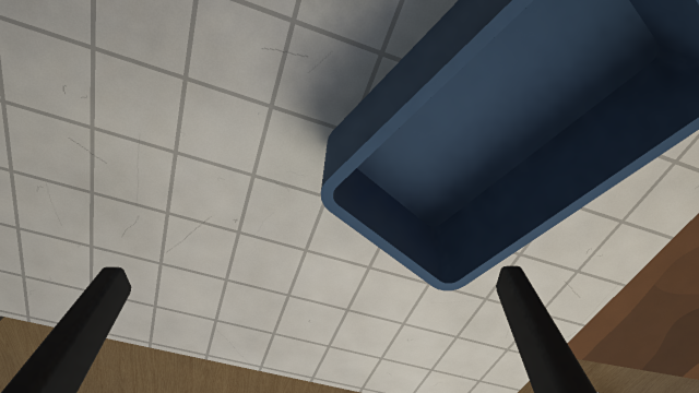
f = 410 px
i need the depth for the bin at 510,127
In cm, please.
21.3 centimeters
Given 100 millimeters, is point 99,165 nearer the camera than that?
nope
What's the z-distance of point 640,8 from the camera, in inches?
6.9 inches
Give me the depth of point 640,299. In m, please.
0.288 meters
